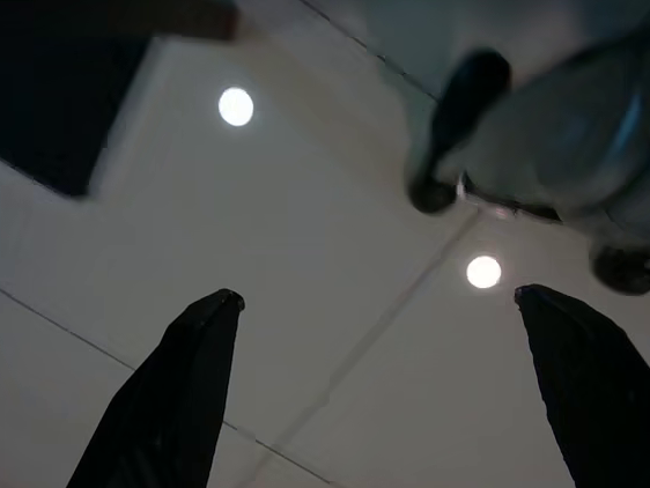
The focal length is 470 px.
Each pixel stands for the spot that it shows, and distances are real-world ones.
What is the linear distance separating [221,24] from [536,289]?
0.509m

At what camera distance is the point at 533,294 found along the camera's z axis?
10.4 centimetres

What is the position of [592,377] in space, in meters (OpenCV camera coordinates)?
(0.046, 0.023, 0.080)

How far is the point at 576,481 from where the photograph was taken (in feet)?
0.287

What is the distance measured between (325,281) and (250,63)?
295mm

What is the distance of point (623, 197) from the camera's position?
0.214 metres

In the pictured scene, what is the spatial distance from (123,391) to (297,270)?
57.0 cm

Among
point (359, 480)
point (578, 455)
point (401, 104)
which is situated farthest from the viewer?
point (359, 480)

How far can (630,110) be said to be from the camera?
19.2 centimetres

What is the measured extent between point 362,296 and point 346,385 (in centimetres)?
15.6

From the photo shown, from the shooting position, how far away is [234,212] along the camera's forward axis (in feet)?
2.043

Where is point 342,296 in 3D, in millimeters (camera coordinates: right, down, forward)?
(25, 73, 655)

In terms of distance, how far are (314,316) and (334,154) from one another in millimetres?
233

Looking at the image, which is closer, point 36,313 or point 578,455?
point 578,455

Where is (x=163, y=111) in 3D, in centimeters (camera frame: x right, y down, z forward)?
(-19.7, -16.2, 57.6)

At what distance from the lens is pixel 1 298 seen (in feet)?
2.373

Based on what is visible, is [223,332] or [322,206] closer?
[223,332]

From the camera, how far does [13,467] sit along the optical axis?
874mm

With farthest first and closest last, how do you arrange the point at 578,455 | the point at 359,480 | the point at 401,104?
1. the point at 359,480
2. the point at 401,104
3. the point at 578,455

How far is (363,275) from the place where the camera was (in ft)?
2.098

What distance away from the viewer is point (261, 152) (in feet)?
1.936

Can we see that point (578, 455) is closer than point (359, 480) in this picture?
Yes

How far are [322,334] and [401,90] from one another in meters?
0.351
